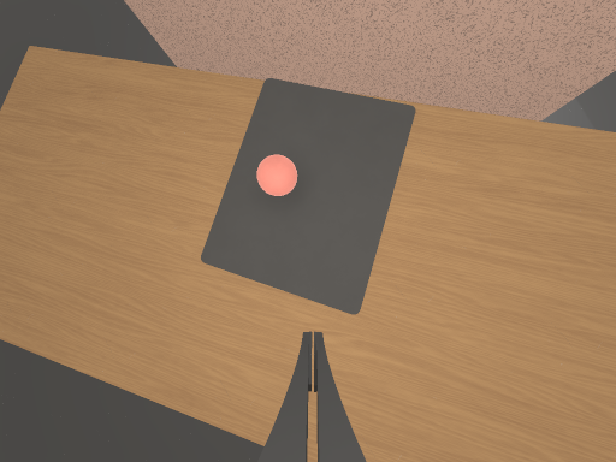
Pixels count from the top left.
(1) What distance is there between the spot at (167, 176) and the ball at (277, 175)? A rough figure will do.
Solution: 0.25 metres.
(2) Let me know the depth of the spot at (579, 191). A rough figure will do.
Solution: 0.34 metres.
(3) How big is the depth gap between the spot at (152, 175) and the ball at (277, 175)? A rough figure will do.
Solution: 0.10 metres.
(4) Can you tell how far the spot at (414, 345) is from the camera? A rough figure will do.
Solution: 0.34 metres.
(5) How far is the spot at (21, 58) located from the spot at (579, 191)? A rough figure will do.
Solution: 2.75 metres.
